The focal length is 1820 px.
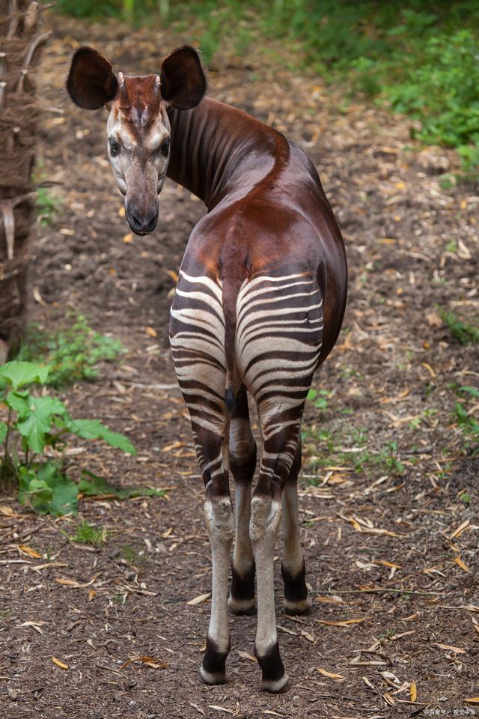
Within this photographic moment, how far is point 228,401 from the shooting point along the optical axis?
6203mm

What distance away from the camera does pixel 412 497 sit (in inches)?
370

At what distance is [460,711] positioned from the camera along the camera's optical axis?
6.41m

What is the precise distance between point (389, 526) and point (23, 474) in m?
1.85

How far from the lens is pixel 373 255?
44.9 ft

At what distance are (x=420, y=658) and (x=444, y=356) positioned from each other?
183 inches

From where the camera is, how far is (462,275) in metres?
13.0

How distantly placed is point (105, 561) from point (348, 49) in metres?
11.8

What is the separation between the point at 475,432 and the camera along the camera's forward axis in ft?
32.5

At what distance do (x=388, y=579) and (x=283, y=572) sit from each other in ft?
2.07

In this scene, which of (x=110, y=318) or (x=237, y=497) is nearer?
(x=237, y=497)

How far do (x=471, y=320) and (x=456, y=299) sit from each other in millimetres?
564

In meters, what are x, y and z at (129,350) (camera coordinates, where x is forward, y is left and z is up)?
(12.57, 0.76, 0.06)

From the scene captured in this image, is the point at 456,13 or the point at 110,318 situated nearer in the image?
the point at 110,318

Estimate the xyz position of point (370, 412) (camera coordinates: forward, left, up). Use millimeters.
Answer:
(10953, -791, -318)

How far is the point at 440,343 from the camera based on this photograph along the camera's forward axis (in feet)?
38.8

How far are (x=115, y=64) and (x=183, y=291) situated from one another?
13.3 metres

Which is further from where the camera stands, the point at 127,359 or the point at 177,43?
the point at 177,43

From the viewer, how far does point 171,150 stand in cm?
808

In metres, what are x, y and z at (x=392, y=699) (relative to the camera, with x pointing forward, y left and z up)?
(6.64, -0.56, -1.24)

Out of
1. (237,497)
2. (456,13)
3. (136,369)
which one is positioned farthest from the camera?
(456,13)

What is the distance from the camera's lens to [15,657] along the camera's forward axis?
7.01 meters

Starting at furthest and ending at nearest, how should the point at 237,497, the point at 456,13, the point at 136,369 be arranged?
the point at 456,13 → the point at 136,369 → the point at 237,497
